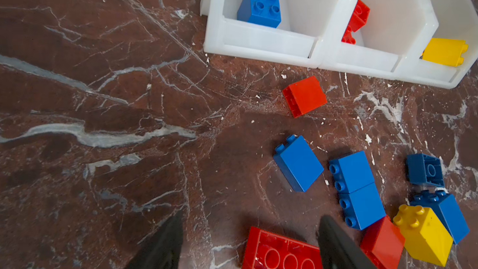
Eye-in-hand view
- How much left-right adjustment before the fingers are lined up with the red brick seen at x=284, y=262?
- 3 centimeters to the right
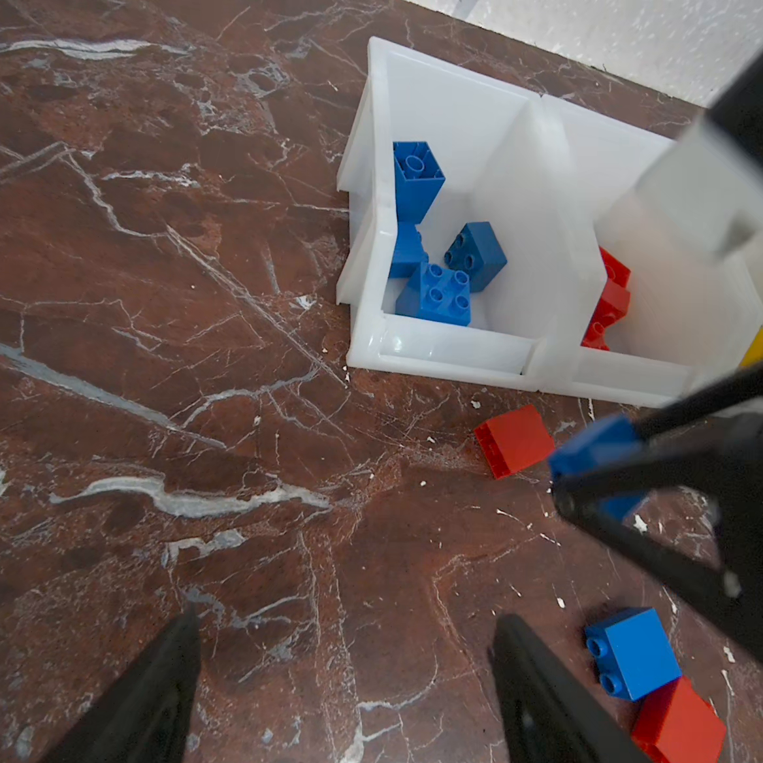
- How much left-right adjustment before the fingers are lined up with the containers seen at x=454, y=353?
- 6 centimeters to the right
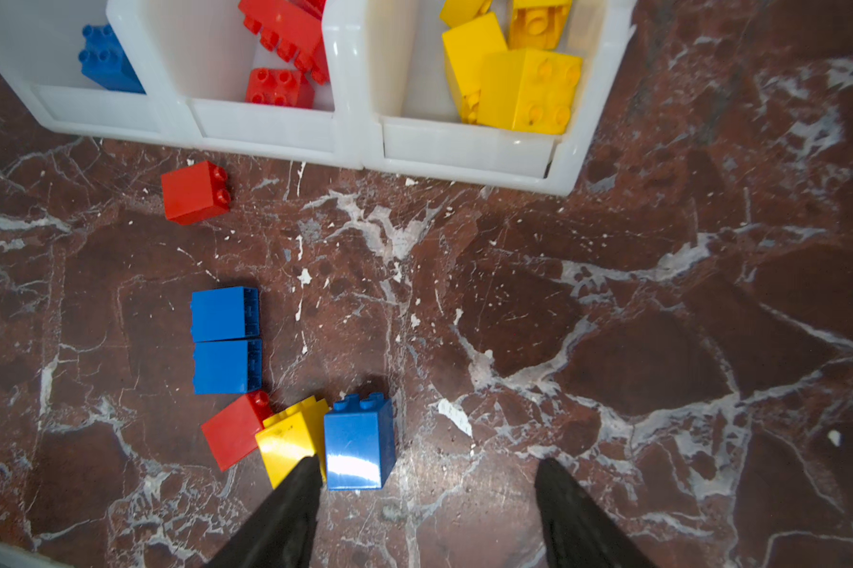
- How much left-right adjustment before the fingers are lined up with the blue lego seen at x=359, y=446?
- 3 centimeters to the left
